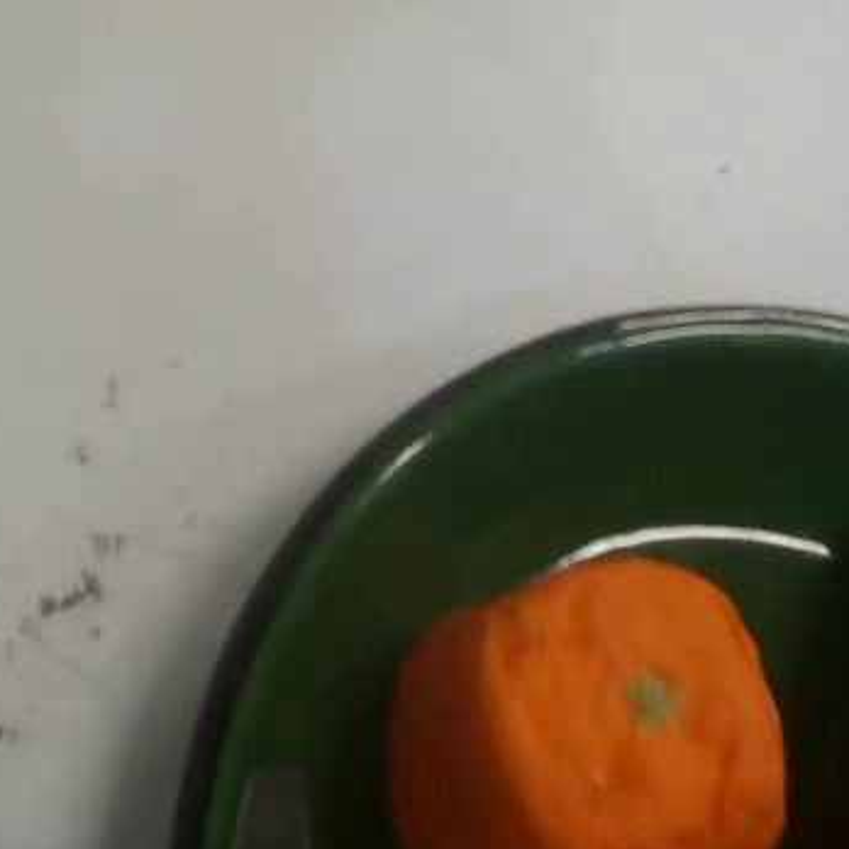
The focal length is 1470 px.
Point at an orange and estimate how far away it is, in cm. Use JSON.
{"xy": [586, 767], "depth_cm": 22.2}
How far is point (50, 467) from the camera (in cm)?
26.4
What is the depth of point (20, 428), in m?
0.266
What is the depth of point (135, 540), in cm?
26.3
